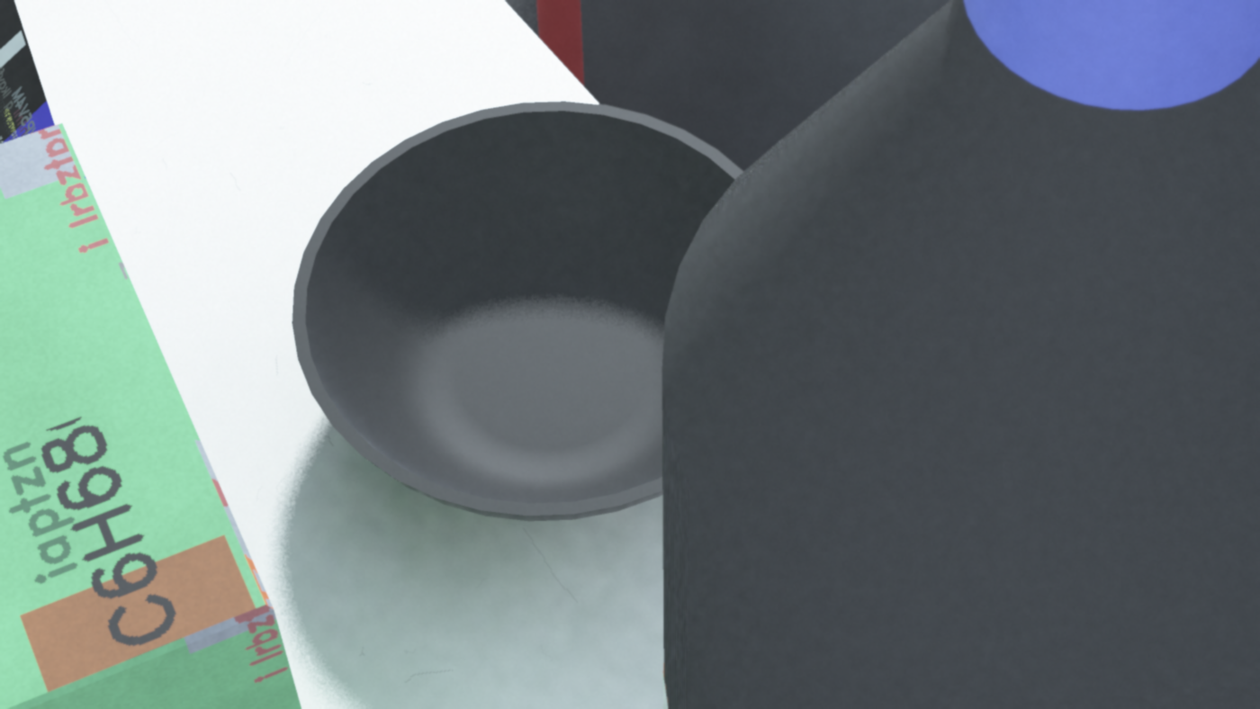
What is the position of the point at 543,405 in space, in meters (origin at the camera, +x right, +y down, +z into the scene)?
(-0.020, 0.012, 0.556)

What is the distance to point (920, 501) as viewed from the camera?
0.254m

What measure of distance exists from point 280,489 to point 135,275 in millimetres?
72

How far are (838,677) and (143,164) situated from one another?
369 millimetres

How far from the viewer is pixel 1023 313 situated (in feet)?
0.790

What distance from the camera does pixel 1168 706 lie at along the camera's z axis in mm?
265

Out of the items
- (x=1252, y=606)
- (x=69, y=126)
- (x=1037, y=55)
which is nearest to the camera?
(x=1037, y=55)

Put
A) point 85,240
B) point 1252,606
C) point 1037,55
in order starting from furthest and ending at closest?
point 85,240 → point 1252,606 → point 1037,55

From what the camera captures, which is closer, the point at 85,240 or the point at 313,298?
the point at 85,240

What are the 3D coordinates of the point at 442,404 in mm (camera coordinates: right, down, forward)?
(-43, 11, 557)

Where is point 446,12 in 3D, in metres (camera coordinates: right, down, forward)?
(-0.047, -0.089, 0.630)

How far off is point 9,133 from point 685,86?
123.0 centimetres

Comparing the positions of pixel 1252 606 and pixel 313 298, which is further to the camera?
pixel 313 298

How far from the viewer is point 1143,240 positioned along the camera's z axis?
0.236 m

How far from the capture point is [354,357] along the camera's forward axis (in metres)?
0.550

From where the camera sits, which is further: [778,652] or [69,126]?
[69,126]

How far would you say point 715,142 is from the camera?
1616 mm

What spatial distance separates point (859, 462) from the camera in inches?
10.09

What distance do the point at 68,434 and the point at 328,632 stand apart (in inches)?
7.37

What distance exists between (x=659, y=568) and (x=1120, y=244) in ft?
1.014

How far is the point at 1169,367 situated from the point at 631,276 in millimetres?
337

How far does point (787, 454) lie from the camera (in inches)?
10.36

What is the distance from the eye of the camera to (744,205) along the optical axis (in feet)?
0.919
